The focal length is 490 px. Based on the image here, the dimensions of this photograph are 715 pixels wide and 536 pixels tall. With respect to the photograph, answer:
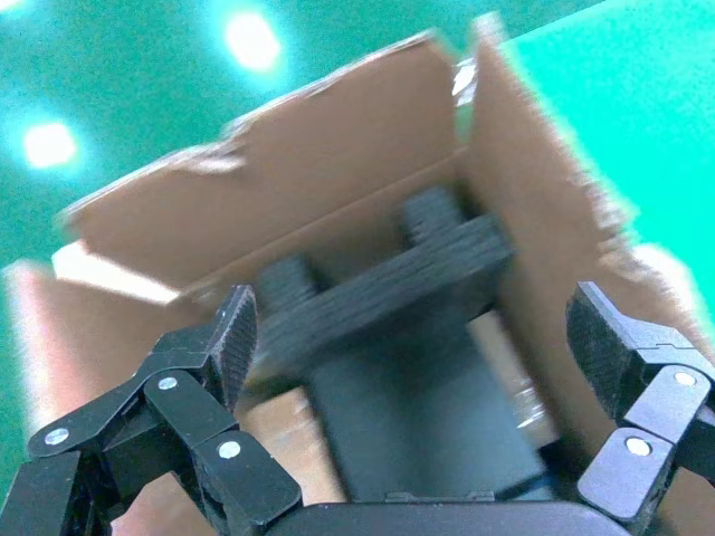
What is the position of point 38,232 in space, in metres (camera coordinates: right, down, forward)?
(-0.308, -0.034, 0.481)

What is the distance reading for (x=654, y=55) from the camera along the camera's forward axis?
16.83 inches

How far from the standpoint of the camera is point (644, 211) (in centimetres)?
39.7

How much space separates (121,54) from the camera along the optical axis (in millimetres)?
513

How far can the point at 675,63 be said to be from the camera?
0.423m

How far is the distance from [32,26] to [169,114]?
19.8 centimetres

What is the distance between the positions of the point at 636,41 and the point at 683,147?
110mm

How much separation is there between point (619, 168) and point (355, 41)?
10.80 inches

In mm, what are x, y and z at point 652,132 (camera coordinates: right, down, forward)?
(258, -119, 412)

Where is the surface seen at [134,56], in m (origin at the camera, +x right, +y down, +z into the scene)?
(-0.229, -0.218, 0.510)

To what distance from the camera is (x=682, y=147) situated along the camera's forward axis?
16.02 inches

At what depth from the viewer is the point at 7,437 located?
1.448 feet

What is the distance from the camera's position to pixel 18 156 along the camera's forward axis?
1.647 feet

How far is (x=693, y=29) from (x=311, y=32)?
0.358 m

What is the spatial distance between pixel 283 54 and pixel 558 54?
263 mm

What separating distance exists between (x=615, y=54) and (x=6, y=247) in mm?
602

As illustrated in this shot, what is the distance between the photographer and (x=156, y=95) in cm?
49.6

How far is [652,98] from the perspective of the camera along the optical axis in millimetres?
419
